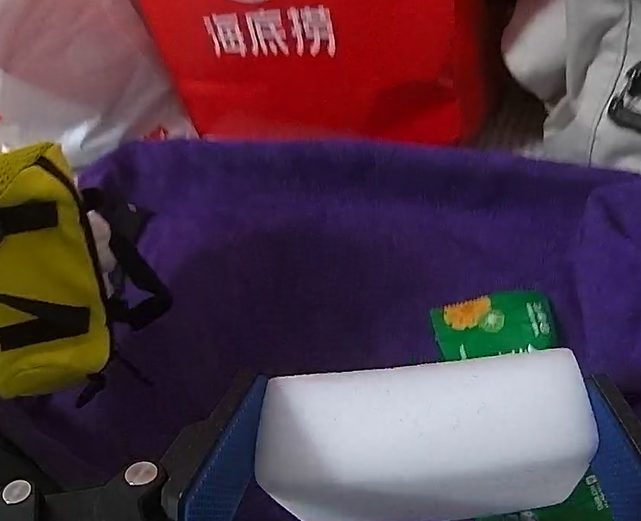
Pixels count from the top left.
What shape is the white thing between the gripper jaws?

Rectangular block with rounded corners

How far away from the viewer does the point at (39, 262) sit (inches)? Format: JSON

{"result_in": 6.7}

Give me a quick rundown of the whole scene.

A gripper with blue pads is at the bottom holding a white block over purple fabric, with green packaging partly hidden behind and under the block. A yellow and black bag sits on the left. Along the top there's a whitish plastic bag, a red bag with white Chinese characters, and a light grey fabric item with a black buckle.

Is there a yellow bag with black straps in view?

Yes, it's at the left edge of the photo.

